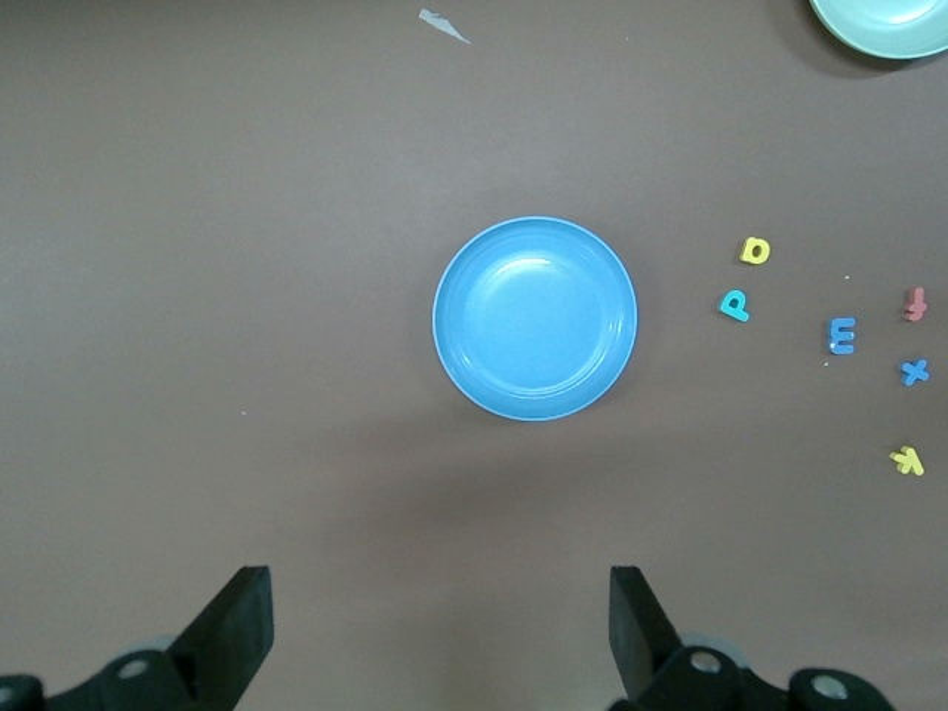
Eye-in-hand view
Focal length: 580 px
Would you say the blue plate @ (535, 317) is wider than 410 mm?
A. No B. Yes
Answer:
A
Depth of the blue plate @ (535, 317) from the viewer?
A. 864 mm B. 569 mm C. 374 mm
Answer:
B
